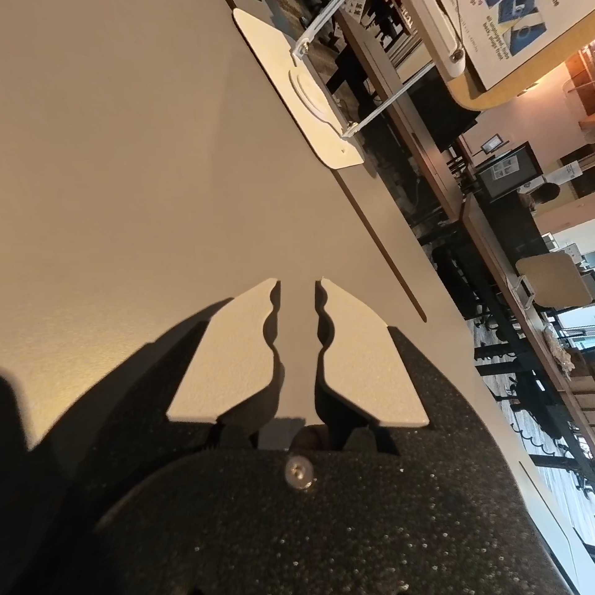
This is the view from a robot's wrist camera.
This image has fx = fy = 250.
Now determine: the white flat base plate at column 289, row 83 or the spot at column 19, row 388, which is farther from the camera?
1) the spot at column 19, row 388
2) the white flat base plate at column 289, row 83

2

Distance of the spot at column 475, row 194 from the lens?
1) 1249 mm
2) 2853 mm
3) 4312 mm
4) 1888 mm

4

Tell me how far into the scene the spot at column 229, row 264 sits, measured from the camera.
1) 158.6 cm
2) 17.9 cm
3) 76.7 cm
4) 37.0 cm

2

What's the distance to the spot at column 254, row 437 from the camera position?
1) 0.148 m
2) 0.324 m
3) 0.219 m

1

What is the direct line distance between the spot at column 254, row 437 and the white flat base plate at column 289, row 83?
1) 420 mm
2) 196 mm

1

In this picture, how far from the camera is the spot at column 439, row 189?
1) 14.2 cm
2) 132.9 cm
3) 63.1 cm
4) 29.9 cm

2

